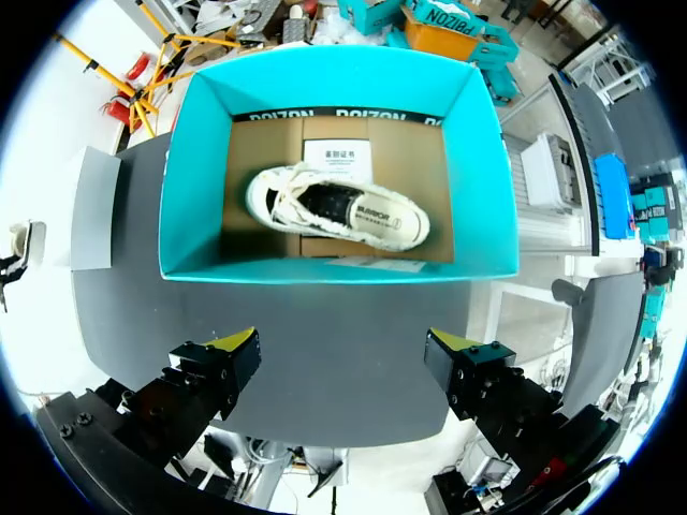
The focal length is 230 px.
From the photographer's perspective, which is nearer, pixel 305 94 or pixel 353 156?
pixel 305 94

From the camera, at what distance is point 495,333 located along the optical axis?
105.9 cm

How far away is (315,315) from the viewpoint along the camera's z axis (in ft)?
1.150

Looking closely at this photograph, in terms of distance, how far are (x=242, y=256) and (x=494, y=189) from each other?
1.244 ft

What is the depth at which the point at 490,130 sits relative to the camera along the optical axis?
0.701 feet

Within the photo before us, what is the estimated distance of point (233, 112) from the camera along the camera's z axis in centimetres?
30.3

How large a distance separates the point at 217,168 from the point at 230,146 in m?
0.061

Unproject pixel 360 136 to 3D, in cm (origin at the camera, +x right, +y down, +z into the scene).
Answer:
(2.4, -19.8, 34.3)

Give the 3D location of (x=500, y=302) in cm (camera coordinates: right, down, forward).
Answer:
(88.4, 26.8, 105.5)

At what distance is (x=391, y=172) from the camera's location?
34.5cm

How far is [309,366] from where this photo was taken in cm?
35.2

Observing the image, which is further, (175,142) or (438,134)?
(438,134)

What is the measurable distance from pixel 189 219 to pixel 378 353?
353 millimetres

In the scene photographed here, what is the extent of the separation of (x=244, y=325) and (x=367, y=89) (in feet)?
1.405

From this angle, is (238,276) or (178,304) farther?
(178,304)

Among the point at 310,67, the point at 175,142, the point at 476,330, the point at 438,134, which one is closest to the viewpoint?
the point at 175,142

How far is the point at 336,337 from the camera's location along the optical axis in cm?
35.2

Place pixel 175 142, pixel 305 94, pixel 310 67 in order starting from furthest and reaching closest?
1. pixel 305 94
2. pixel 310 67
3. pixel 175 142

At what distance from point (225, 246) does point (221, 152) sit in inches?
6.32

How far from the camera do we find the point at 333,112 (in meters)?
0.325

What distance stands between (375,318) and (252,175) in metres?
0.309

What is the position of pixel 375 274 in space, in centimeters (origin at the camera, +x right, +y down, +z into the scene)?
(2.8, 1.8, 21.5)

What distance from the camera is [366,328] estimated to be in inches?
13.87
